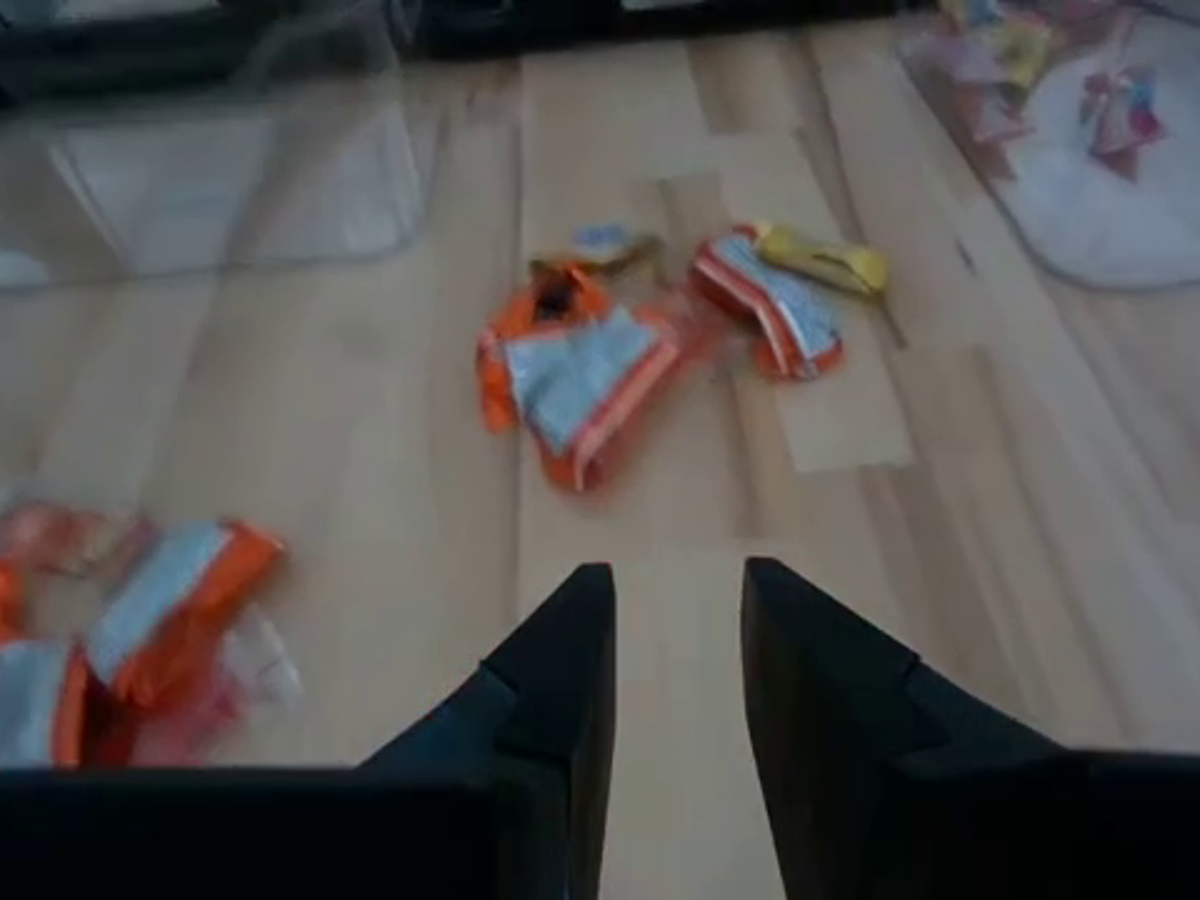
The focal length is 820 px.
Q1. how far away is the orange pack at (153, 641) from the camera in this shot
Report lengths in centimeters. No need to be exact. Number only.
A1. 23

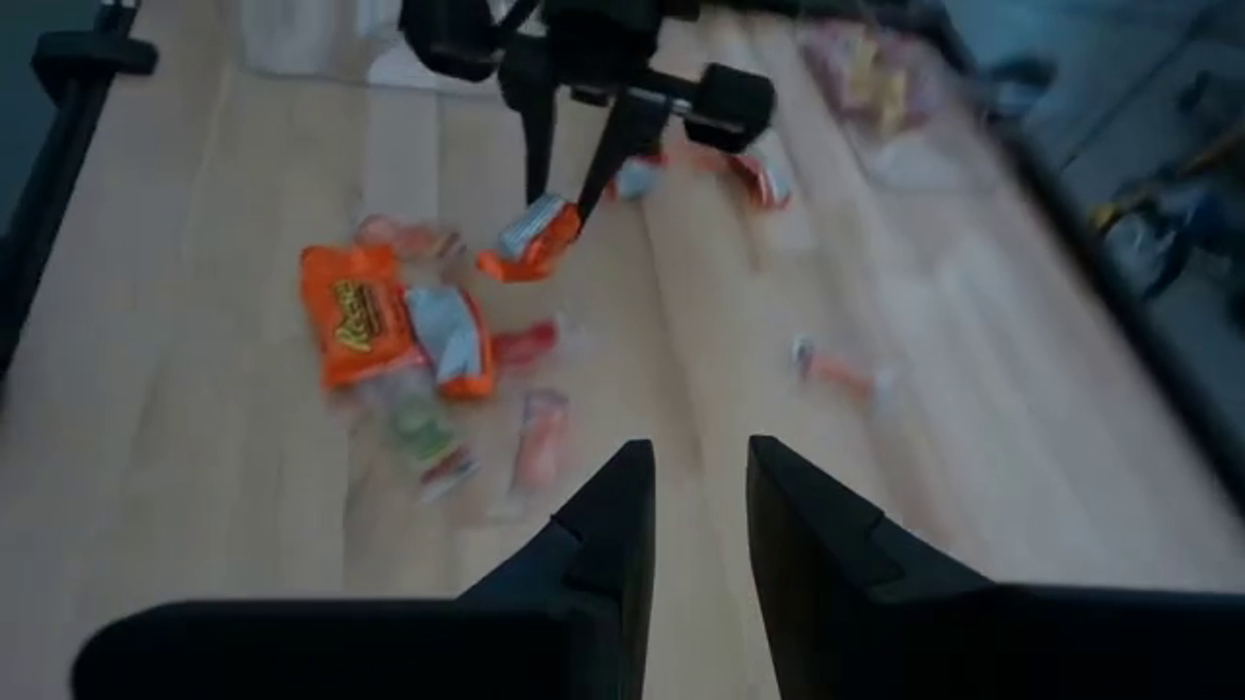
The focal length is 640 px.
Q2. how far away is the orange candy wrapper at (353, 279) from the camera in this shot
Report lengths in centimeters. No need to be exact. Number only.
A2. 35

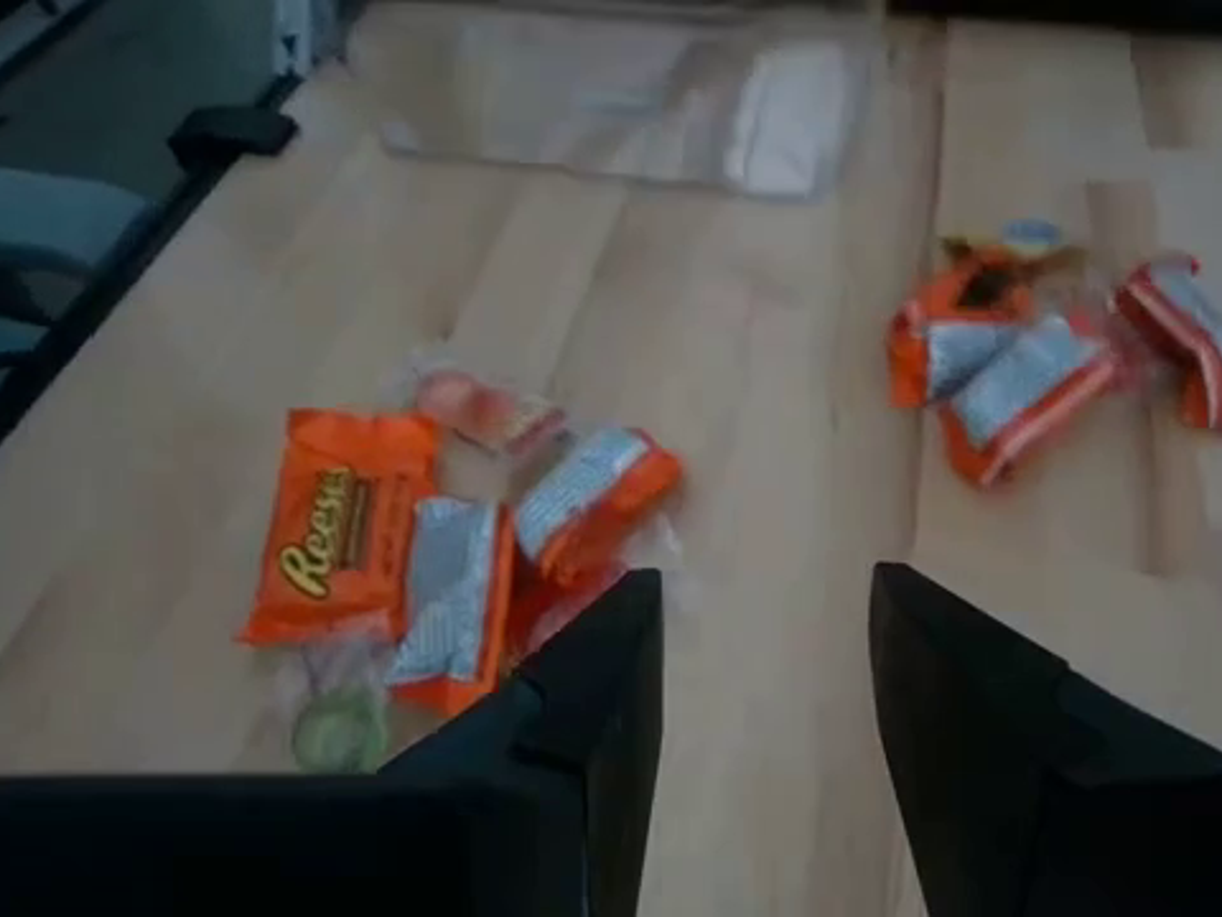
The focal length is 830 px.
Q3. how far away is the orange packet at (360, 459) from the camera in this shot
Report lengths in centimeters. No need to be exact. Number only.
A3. 28

